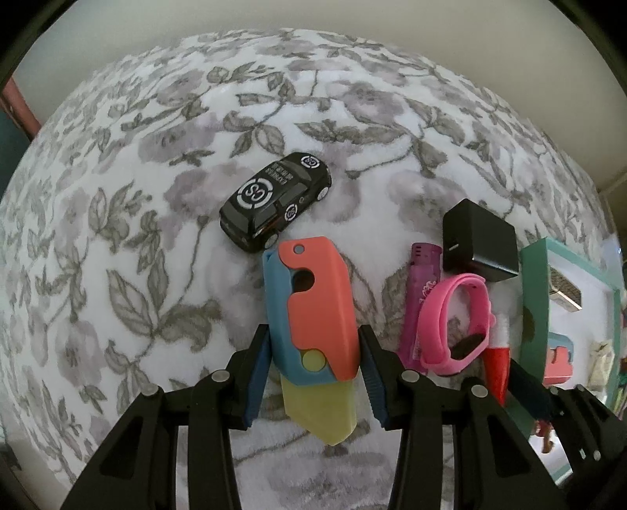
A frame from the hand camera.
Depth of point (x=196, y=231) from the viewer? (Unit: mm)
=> approx. 137 mm
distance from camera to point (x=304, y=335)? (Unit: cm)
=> approx. 10.4 cm
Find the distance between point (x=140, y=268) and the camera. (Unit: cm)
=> approx. 12.9 cm
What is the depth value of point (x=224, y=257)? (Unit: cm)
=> approx. 13.4 cm
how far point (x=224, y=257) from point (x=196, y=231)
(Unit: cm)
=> approx. 2.7 cm
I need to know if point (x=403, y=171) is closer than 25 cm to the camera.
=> yes
